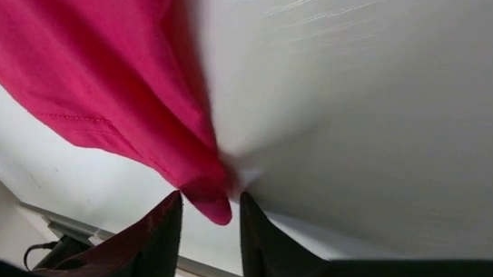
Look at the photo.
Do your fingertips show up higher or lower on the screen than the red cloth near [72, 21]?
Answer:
lower
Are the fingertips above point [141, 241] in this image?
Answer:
yes
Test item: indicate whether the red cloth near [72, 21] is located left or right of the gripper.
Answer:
left
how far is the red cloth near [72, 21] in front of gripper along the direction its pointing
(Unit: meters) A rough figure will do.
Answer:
~0.04 meters
